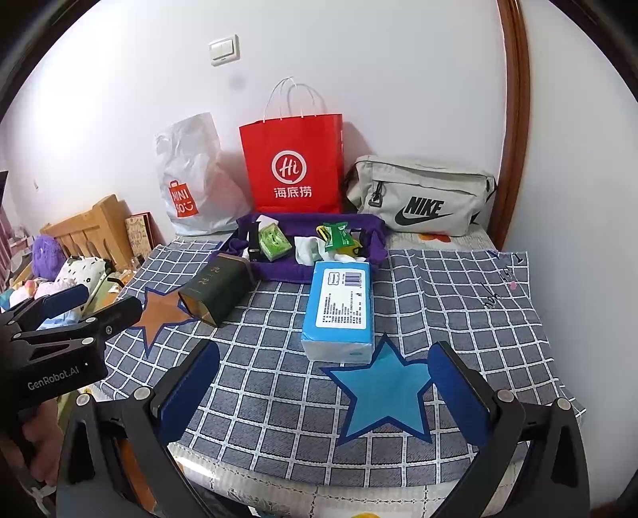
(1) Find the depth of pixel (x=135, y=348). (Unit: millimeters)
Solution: Estimated at 337 millimeters.
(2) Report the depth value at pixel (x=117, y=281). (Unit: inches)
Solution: Roughly 20.3 inches from the viewpoint.
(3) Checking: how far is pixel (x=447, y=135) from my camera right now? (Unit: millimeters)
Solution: Maybe 532 millimeters.
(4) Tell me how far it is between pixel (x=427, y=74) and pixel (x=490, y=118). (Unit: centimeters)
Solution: About 21.6 centimeters.
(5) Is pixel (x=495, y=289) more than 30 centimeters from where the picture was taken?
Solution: Yes.
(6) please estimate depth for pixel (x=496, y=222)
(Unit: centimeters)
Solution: It's roughly 62.6 centimeters from the lens.
